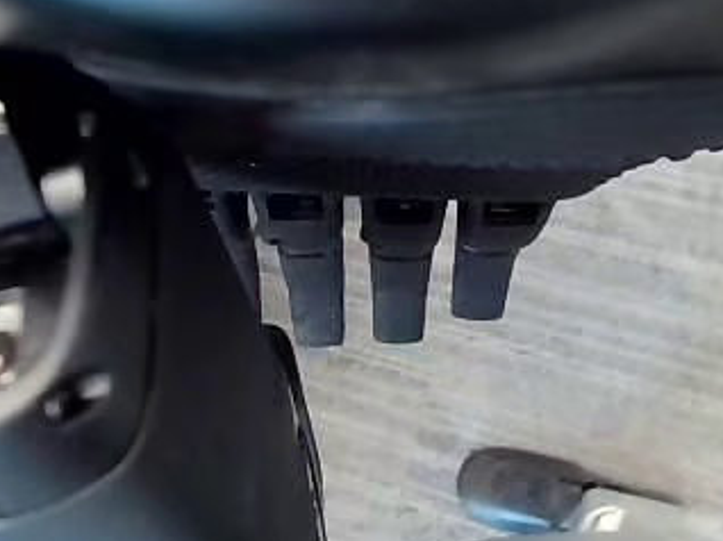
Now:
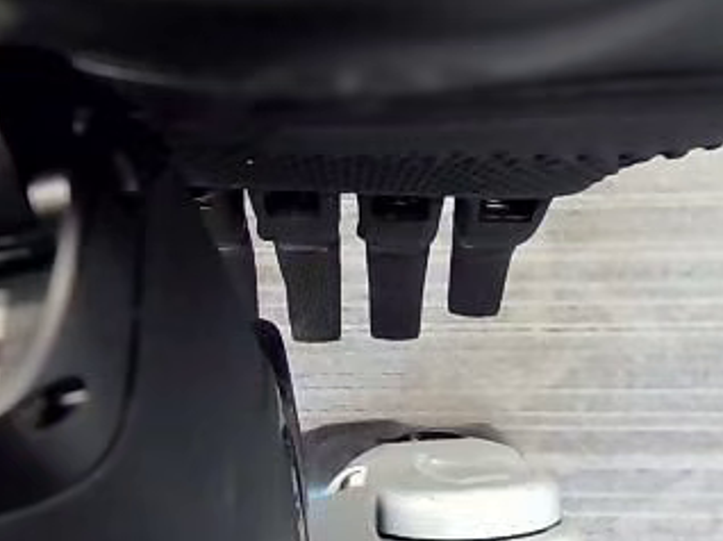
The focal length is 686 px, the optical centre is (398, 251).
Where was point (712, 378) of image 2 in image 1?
out of view
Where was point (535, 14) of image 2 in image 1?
on the gripper
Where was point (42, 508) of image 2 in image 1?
on the gripper
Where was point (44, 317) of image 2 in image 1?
moved
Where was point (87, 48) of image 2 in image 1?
on the gripper
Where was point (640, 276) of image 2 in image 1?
out of view
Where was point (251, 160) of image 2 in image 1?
on the gripper
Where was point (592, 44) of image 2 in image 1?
on the gripper
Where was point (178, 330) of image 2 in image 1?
on the gripper
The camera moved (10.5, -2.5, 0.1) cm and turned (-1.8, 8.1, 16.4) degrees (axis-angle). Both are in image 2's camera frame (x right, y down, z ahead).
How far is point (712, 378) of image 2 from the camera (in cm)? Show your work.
In image 1: out of view, so can't triangulate
Depth by eye ≈ 55.2 cm
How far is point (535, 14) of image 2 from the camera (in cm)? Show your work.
In image 1: it moves with the camera, so can't triangulate
Depth by eye ≈ 6.0 cm
